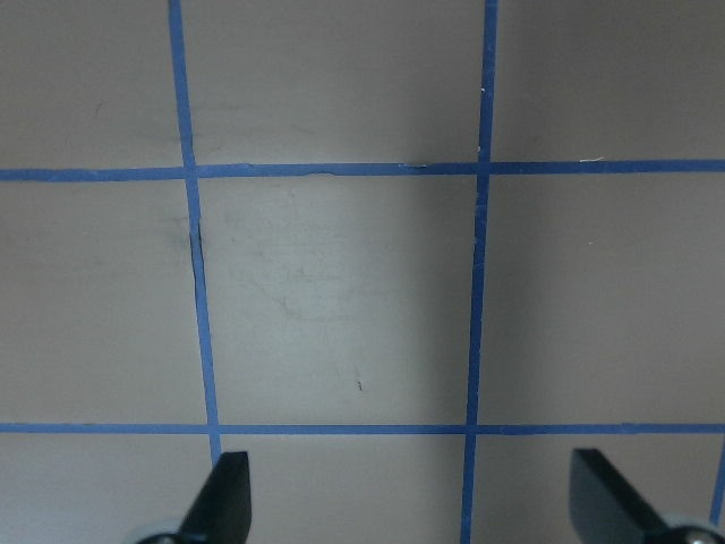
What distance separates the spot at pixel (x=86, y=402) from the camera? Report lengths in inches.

19.1 inches

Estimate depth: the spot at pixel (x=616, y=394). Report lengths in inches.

18.7 inches

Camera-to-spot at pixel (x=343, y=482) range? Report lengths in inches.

19.8 inches

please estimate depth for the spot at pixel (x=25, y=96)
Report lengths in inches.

16.4 inches

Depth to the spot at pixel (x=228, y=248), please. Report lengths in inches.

17.6 inches

